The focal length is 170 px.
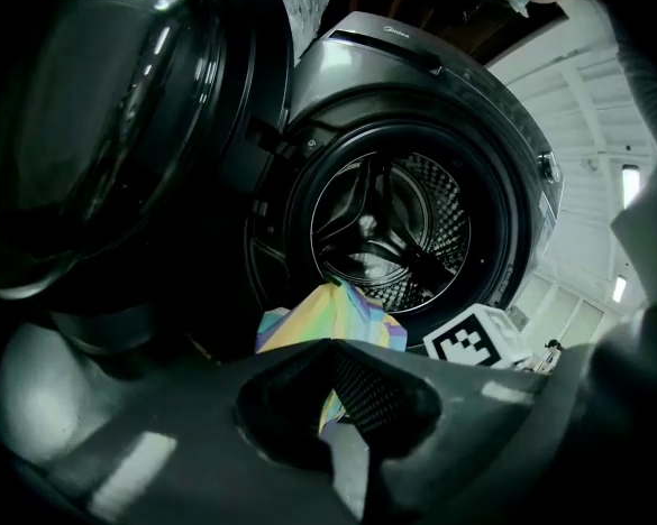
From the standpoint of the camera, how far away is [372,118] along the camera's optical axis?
183 mm

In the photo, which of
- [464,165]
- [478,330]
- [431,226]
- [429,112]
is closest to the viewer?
[478,330]

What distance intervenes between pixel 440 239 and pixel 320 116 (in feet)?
1.88

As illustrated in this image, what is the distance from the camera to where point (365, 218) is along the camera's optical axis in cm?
66.9

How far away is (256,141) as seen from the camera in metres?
0.15

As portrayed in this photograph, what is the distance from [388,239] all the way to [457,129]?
20.24 inches

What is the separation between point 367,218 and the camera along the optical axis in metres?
0.67

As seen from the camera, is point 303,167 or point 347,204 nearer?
point 303,167

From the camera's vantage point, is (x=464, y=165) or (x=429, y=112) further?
(x=464, y=165)

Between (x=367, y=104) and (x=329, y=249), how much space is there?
563 millimetres

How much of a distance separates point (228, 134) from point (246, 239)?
14.8cm

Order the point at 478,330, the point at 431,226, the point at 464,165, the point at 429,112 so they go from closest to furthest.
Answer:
the point at 478,330 < the point at 429,112 < the point at 464,165 < the point at 431,226

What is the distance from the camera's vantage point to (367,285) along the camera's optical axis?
2.350 ft

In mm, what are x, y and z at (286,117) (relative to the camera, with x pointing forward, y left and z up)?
(153, 48, 165)

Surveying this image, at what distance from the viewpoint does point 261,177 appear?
0.573 ft

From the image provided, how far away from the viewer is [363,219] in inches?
26.41

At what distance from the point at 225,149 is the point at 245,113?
0.135 feet

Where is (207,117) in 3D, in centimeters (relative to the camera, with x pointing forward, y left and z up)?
(10.0, 10.6, 12.6)

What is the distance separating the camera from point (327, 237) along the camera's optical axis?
679 mm

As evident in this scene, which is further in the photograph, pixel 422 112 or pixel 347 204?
pixel 347 204

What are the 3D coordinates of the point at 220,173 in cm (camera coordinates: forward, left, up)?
(14.4, 11.1, 9.1)

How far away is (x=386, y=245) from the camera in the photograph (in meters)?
0.68
